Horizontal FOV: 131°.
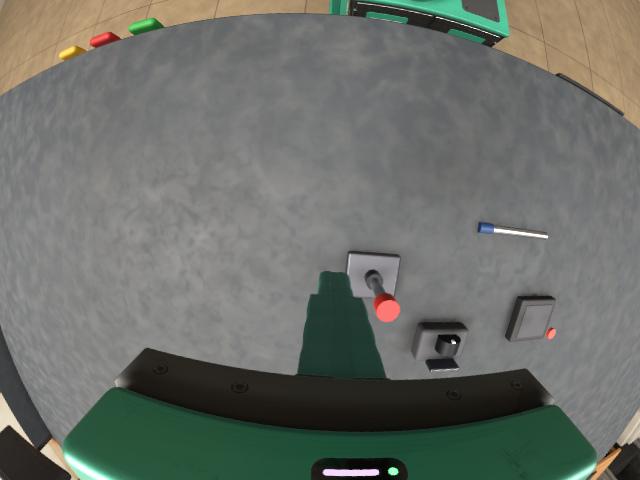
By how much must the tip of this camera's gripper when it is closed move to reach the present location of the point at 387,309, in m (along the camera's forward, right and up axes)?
(0.124, 0.073, -0.050)

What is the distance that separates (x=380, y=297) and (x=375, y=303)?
0.010m

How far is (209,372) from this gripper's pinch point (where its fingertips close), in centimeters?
14.3

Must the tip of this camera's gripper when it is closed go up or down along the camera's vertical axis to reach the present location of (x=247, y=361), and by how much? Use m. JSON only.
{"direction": "down", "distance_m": 0.210}

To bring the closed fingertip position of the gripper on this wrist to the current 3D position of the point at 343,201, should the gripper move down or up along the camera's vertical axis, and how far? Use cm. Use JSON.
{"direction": "up", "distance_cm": 9.7}

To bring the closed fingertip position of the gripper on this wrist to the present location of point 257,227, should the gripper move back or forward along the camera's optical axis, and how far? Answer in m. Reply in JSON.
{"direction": "forward", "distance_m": 0.254}

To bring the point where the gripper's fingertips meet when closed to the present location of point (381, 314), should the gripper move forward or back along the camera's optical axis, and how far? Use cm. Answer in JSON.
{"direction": "forward", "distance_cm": 12.5}

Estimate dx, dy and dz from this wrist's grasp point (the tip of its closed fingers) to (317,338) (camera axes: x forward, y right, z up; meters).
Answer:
(-0.094, -0.011, -0.006)

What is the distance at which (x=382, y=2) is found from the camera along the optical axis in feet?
1.469

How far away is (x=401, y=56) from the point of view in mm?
394

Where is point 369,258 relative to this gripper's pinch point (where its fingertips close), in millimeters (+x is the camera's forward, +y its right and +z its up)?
(244, 71, 5)

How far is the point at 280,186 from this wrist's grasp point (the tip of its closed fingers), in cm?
27.8

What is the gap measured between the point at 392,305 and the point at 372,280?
9.8cm

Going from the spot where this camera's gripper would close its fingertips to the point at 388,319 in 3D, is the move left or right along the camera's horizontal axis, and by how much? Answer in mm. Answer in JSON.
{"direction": "right", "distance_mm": 76}

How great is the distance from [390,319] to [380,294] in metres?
0.035

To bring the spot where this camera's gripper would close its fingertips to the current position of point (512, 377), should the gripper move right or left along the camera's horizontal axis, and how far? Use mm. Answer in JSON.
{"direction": "right", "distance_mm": 53}

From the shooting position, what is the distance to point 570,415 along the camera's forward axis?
1.855ft

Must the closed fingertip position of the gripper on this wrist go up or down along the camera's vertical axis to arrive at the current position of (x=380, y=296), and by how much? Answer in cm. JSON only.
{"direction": "down", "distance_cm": 3.7}

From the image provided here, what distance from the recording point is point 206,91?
413 mm

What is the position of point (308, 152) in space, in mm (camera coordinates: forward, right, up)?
(433, -18, 140)
